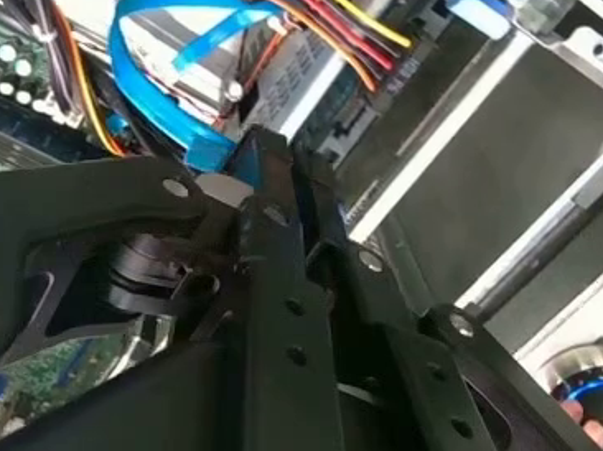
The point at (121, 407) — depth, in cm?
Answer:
About 7.1 cm from the camera.
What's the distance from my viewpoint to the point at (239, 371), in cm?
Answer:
I'd say 7.8 cm.
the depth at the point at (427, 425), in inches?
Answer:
The depth is 3.3 in.
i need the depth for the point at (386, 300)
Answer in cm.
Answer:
11.8 cm from the camera.
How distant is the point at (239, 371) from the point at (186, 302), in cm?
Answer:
My estimate is 3.4 cm.
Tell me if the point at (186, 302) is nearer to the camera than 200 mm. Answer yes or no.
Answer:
yes
